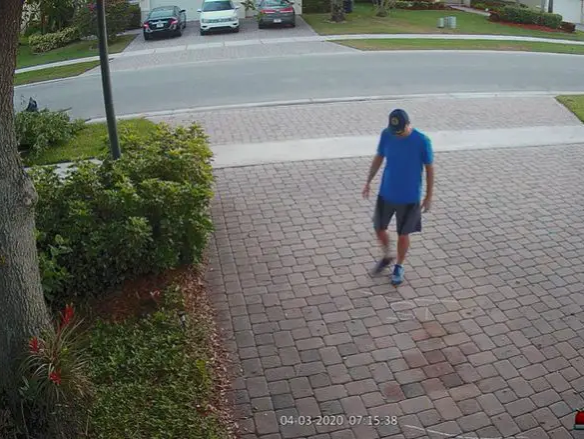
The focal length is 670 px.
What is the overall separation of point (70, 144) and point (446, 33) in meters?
21.2

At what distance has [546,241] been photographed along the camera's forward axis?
775 cm

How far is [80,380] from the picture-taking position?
15.7ft

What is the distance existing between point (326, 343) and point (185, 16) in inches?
1164

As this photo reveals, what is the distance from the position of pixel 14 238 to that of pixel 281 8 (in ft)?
88.3

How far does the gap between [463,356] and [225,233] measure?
3551 millimetres

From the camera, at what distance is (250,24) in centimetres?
3168

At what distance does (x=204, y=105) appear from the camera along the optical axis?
51.6 feet

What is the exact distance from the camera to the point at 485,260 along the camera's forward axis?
287 inches

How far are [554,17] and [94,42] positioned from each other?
23.0 metres

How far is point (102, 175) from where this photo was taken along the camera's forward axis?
705 cm

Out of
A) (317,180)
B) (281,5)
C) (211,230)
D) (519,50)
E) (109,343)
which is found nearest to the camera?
(109,343)

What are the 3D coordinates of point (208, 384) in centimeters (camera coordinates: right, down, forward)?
(-64, 127, 518)

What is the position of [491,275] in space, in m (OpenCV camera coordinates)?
(2.09, 0.58, 6.96)

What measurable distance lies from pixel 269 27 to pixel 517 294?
84.3ft

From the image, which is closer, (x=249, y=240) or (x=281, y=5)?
(x=249, y=240)

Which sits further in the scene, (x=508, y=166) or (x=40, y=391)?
(x=508, y=166)

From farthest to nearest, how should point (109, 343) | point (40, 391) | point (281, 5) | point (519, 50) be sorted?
point (281, 5) > point (519, 50) > point (109, 343) > point (40, 391)

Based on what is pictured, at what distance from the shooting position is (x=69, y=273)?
6.15 meters

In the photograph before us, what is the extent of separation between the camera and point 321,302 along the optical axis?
21.3 ft

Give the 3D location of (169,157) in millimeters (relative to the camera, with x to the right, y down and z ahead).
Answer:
(-1369, -691, 7546)

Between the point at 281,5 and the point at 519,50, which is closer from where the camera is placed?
the point at 519,50

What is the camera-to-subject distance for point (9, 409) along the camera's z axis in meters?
4.77
